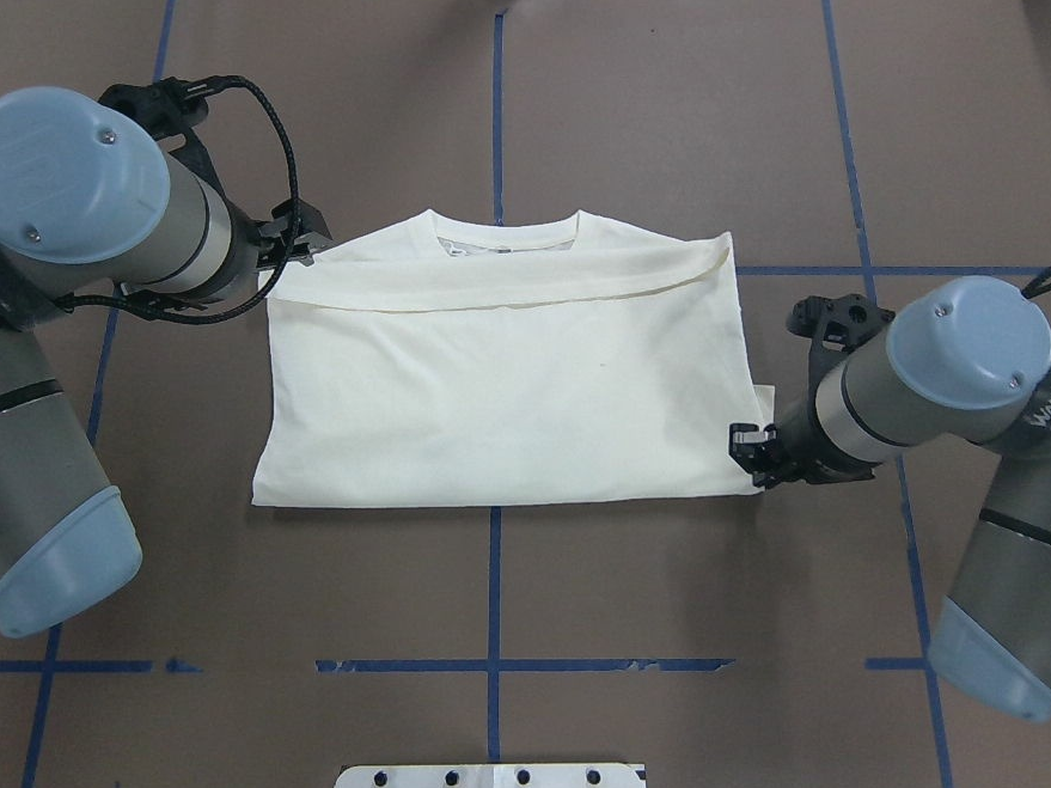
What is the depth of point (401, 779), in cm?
70.9
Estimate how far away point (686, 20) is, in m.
1.026
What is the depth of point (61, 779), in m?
0.716
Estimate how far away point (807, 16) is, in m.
1.025
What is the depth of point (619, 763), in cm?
71.9
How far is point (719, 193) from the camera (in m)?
0.937
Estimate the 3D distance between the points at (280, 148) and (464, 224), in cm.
23.3
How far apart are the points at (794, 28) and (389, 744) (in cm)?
91.8
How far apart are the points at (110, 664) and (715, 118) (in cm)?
84.8
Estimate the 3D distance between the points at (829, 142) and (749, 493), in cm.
43.3
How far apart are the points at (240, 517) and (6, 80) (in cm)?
61.2
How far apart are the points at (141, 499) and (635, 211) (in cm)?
59.0
